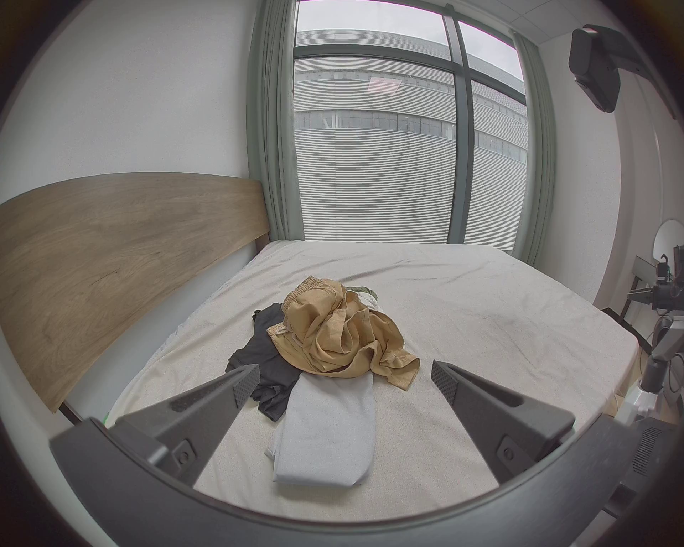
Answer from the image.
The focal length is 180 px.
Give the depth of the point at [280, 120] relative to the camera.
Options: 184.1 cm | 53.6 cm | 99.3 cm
99.3 cm
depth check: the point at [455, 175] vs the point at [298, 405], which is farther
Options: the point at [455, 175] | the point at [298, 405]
the point at [455, 175]
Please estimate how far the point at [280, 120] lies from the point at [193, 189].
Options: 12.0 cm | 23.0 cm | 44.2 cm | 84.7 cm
84.7 cm
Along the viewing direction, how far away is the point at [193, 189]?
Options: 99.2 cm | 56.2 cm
56.2 cm
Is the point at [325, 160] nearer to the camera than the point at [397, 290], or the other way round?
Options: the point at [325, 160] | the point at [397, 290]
the point at [397, 290]
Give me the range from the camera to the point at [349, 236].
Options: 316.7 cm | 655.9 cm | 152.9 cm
152.9 cm
